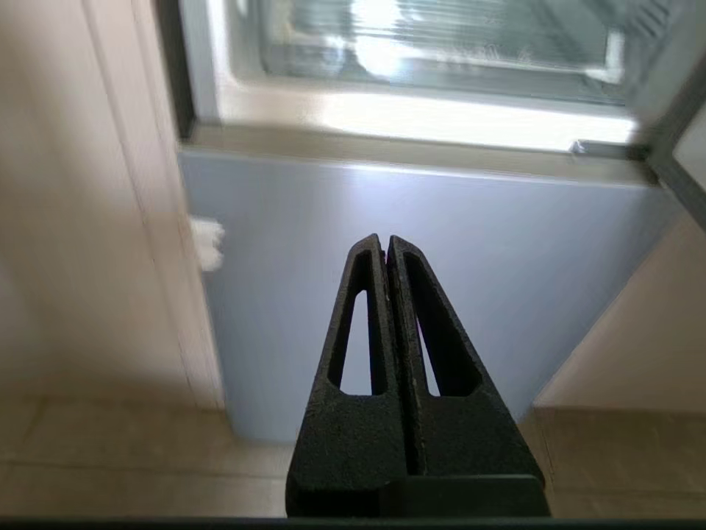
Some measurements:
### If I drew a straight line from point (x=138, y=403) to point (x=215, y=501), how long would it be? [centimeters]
29.7 centimeters

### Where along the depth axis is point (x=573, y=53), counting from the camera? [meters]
0.552 meters

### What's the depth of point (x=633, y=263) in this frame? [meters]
0.664 meters

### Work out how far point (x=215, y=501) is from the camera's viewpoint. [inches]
39.2 inches

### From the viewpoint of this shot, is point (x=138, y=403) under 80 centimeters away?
No

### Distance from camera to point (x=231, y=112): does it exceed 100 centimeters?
No

